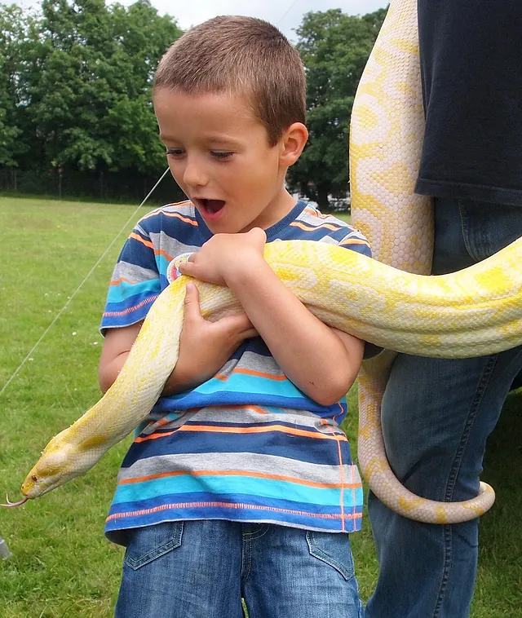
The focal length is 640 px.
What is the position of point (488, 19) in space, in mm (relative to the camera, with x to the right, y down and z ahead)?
(708, -901, 1995)

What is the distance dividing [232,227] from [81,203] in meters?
34.1

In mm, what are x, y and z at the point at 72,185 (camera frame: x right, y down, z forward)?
(-12201, -7984, 41500)

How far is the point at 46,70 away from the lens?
44531 millimetres

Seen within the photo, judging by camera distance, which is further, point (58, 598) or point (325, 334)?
point (58, 598)

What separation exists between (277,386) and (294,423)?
115mm

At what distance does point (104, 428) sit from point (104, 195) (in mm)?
41399

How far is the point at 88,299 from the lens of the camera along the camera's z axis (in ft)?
33.9

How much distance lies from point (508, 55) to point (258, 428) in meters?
1.38

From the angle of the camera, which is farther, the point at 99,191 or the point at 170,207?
the point at 99,191

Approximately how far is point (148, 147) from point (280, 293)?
44787mm

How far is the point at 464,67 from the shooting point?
2.06 meters

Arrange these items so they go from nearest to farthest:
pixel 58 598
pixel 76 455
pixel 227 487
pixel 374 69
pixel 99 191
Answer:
pixel 227 487 → pixel 76 455 → pixel 374 69 → pixel 58 598 → pixel 99 191

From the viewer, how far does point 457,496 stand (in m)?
2.66

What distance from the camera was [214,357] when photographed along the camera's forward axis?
6.08ft

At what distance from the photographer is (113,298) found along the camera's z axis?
2066 mm

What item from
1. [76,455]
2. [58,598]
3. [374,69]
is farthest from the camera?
[58,598]

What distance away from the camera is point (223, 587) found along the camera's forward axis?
1780 mm

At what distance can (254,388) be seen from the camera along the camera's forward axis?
184 centimetres

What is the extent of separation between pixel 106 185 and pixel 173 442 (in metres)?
42.7

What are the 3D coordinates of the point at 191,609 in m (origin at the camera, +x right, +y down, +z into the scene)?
(-0.19, 0.81, 1.73)

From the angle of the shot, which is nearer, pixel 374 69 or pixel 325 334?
pixel 325 334

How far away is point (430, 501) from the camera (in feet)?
8.72
